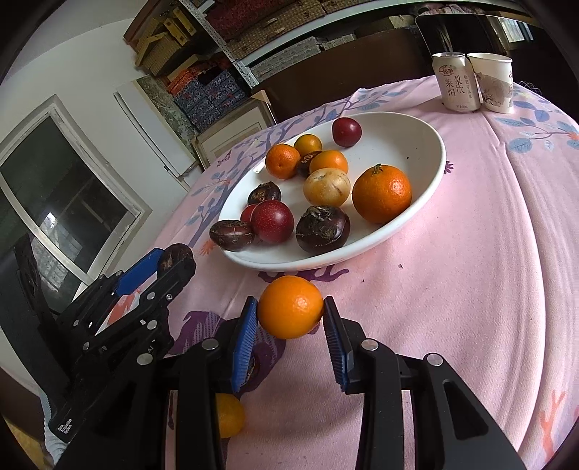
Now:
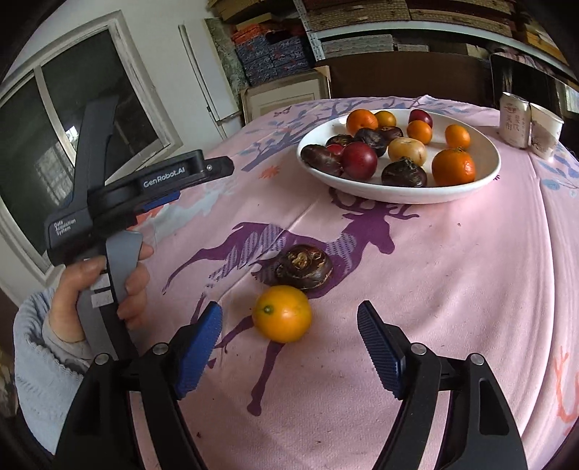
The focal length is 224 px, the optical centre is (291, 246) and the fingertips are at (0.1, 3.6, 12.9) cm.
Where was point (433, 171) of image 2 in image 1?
[356, 208]
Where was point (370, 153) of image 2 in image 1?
[280, 210]
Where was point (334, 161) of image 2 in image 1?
[241, 235]
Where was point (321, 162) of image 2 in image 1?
[228, 241]
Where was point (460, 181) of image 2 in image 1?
[390, 212]
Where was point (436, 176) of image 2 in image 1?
[362, 213]
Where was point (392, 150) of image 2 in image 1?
[307, 193]
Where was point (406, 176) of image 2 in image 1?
[316, 233]
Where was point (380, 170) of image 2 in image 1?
[295, 228]
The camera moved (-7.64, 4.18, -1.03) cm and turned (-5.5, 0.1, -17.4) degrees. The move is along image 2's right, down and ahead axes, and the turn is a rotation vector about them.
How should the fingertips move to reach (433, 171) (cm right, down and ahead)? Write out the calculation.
Same point in image 1: (356, 208)
Lens distortion: too large to triangulate
Depth by eye ≈ 17.2 cm
Right of the camera ≈ 13.5 cm
Down from the camera ≈ -7.1 cm
From the fingertips = (right, down, depth) - fingertips = (13.5, -7.1, 17.2) - (0.1, 3.6, 12.9) = (13.4, -10.7, 4.3) cm
If I closed now, would that point be between the fingertips? no
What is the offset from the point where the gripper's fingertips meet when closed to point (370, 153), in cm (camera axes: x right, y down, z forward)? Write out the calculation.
Same point in image 1: (280, 210)
Lens distortion: too large to triangulate
Depth by eye ≈ 19.6 cm
Right of the camera ≈ 7.8 cm
Down from the camera ≈ -9.1 cm
From the fingertips = (right, down, depth) - fingertips = (7.8, -9.1, 19.6) - (0.1, 3.6, 12.9) = (7.7, -12.7, 6.7) cm
If I closed now, would that point be between the fingertips? no
